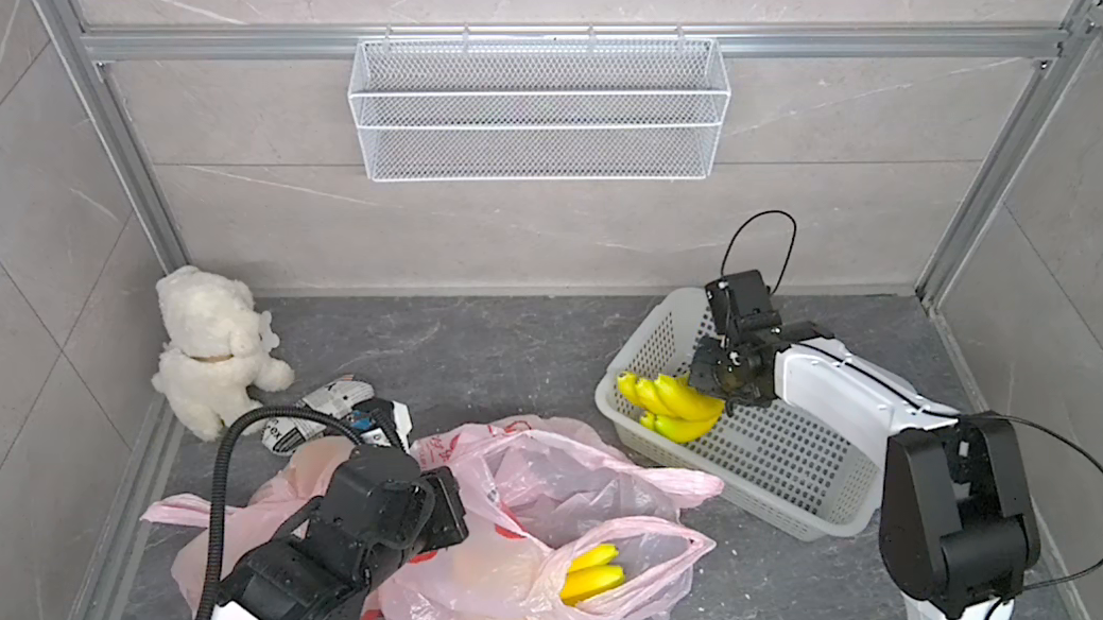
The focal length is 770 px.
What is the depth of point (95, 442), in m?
1.016
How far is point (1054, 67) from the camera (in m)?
0.949
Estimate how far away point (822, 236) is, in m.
1.193
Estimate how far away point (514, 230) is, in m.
1.179
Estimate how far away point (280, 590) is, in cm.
53.9
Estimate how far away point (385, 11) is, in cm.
92.2
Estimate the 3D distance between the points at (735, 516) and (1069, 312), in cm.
49.5
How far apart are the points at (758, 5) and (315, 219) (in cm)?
67.5
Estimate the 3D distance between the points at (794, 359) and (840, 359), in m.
0.039
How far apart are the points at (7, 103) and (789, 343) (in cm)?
85.6
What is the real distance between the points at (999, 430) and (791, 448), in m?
0.474
